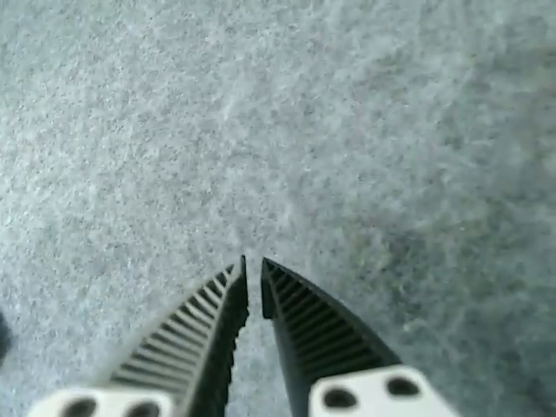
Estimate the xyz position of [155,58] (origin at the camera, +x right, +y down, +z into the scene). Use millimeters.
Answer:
(-69, -89, 225)

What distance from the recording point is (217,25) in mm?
210

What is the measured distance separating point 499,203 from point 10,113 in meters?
0.303

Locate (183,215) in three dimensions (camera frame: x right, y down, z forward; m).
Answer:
(-0.046, 0.000, 0.191)

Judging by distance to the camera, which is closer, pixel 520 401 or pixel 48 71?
pixel 520 401

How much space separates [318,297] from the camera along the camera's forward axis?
10.5 cm

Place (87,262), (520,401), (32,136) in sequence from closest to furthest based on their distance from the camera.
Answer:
(520,401) < (87,262) < (32,136)

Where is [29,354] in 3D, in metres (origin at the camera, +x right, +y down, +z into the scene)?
(-0.135, 0.075, 0.214)

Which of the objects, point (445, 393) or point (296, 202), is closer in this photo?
point (445, 393)

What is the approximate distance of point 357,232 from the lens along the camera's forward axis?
6.07 inches

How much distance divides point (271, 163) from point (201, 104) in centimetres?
5.5

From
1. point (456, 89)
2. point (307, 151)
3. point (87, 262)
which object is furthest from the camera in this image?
point (87, 262)

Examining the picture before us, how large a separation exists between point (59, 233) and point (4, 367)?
8.1 cm

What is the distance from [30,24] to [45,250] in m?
0.180

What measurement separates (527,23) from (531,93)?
1.12 inches

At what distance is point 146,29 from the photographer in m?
0.233

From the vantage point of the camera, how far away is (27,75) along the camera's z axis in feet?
0.905

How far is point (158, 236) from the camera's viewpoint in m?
0.195

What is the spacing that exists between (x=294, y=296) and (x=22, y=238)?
205 millimetres

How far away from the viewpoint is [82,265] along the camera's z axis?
0.212 meters

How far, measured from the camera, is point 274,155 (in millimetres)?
177

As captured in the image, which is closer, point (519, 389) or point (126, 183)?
point (519, 389)

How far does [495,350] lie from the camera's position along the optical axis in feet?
0.416
